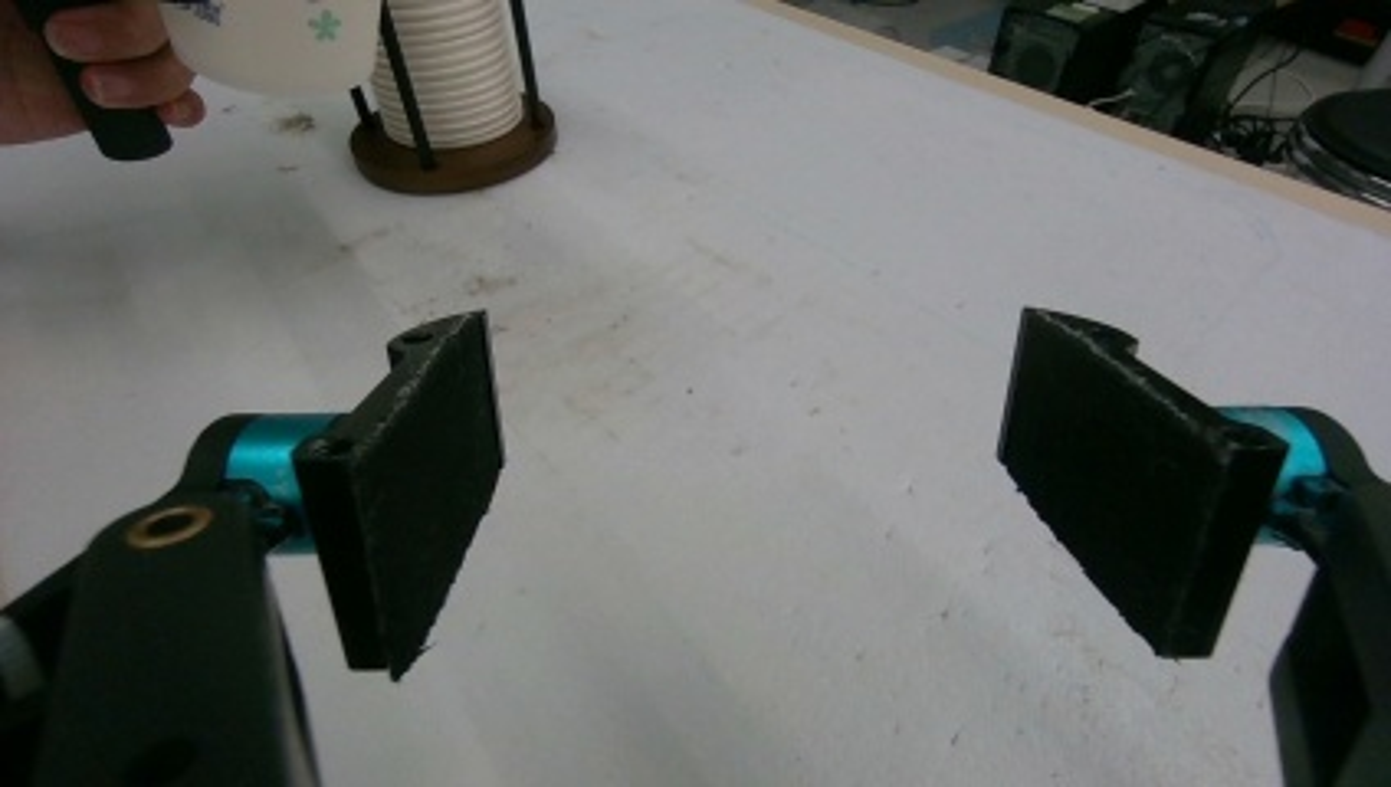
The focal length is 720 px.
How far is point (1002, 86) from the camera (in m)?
0.443
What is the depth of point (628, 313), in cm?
28.7
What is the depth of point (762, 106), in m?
0.422
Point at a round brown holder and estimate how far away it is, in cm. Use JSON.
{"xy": [470, 168], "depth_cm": 35.1}
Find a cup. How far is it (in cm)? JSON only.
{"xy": [277, 47], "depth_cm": 19.9}
